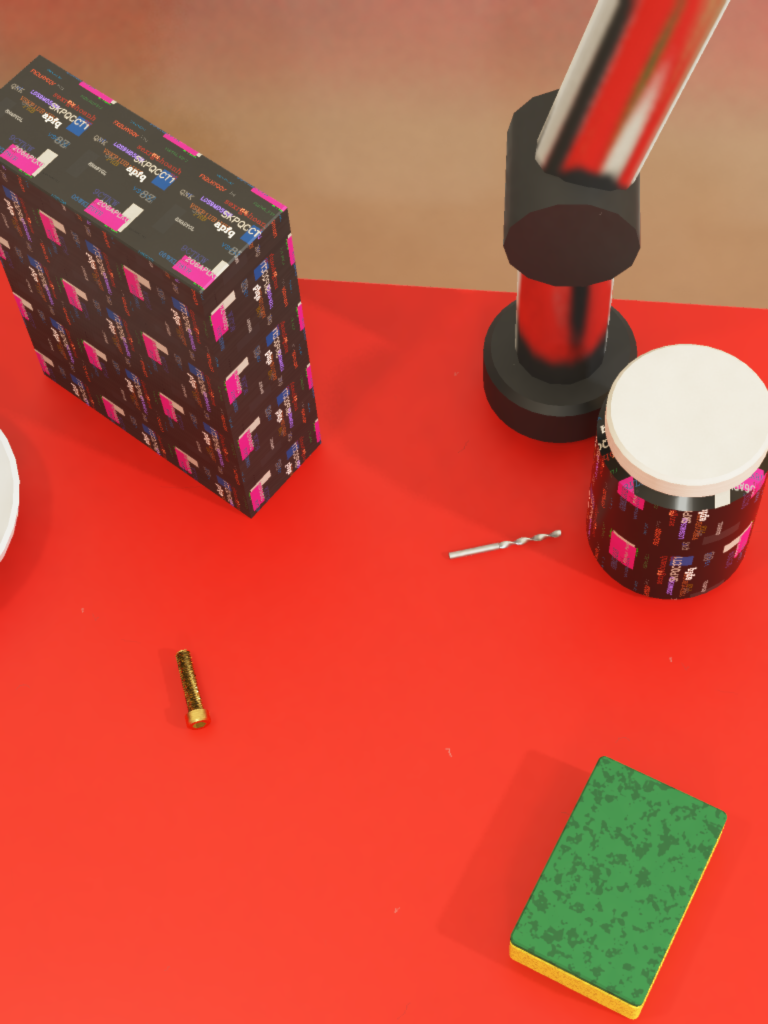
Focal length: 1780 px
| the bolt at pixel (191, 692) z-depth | 89.1 cm |
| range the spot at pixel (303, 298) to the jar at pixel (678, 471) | 29.0 cm |
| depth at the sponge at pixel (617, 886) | 81.2 cm |
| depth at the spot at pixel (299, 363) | 89.0 cm |
